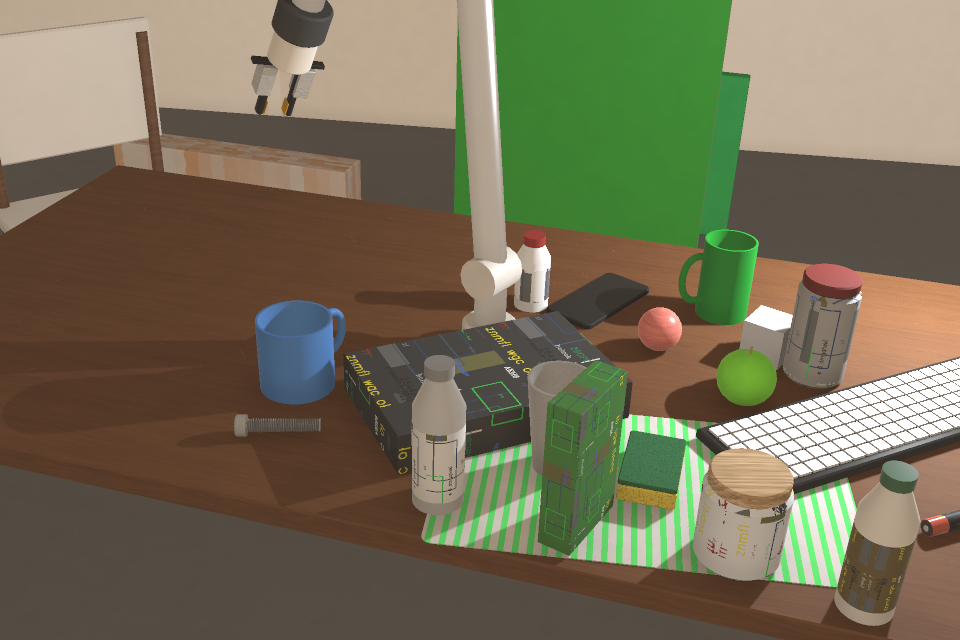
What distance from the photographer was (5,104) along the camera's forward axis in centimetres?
241.4

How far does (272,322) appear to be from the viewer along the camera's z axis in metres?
1.295

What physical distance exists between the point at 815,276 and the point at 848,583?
0.433m

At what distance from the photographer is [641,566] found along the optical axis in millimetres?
1037

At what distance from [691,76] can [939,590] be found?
1903 millimetres

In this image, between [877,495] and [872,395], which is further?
[872,395]

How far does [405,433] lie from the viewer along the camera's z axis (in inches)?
44.48

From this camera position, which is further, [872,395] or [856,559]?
[872,395]

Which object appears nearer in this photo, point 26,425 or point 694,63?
point 26,425

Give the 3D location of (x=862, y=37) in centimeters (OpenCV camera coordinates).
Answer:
(146.0, -107.8, 407.6)

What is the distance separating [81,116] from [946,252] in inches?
106.15

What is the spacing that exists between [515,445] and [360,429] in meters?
0.179

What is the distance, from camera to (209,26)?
4.407m

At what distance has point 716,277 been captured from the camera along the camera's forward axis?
4.718 feet

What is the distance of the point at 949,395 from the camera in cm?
129.1

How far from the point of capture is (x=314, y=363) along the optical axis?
1.249m

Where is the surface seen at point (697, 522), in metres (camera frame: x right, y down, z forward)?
(0.211, 0.196, 1.035)

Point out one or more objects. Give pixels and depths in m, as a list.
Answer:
- keyboard (852, 425): 1.229 m
- mug (722, 277): 1.434 m
